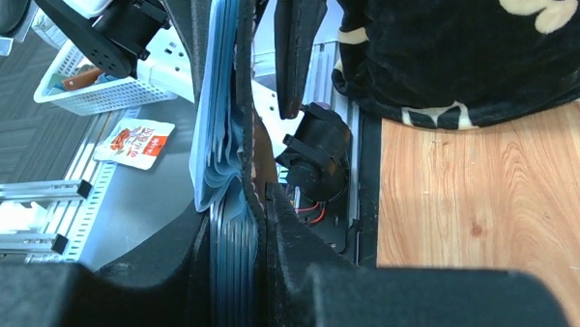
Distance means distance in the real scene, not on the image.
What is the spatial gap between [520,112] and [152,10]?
1.534 ft

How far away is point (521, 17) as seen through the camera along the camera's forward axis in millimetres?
432

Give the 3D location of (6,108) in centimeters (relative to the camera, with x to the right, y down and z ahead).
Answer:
(-200.5, -38.7, 277.5)

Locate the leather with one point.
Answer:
[256, 135]

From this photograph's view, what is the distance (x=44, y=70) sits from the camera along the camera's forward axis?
2.898 meters

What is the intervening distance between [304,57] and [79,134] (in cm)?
246.9

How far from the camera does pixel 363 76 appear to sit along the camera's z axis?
63.1 centimetres

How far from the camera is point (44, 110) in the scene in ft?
8.474

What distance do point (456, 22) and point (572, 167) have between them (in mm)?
228

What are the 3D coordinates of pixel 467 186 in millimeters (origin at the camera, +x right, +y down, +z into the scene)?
(224, 28, 544)

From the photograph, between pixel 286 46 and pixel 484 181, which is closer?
pixel 286 46

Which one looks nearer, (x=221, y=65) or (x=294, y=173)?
(x=221, y=65)

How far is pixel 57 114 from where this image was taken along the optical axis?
249.6cm

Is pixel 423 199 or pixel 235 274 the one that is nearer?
pixel 235 274

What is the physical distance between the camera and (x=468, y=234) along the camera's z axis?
51.2cm

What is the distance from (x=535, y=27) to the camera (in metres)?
0.442

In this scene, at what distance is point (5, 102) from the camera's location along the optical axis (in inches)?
111.52

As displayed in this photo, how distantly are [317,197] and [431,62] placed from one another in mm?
223
